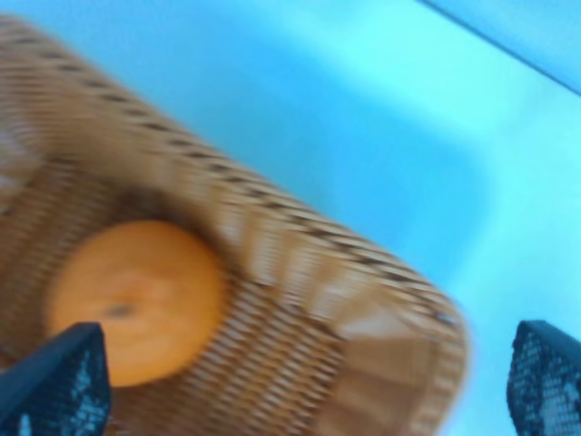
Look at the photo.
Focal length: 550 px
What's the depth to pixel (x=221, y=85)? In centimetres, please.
Roughly 34.6 centimetres.

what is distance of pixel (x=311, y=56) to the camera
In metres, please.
Looks like 0.347 metres.

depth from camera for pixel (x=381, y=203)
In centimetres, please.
Estimated at 33.6 centimetres.

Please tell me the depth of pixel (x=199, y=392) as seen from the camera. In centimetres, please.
Maybe 33.0 centimetres.

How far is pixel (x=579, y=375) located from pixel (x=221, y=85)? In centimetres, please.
About 29.1 centimetres.

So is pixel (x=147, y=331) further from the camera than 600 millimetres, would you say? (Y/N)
N

